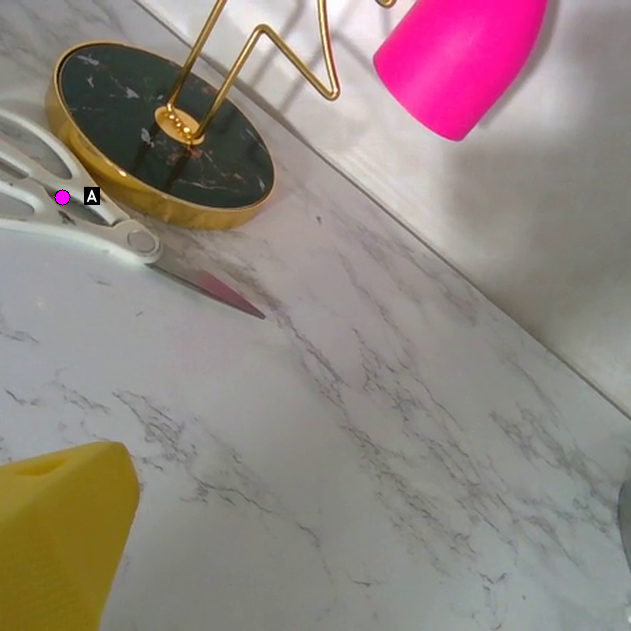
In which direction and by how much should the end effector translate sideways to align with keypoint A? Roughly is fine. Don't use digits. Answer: Nineteen centimetres left.
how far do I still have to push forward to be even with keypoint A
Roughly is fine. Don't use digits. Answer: Twenty-one centimetres.
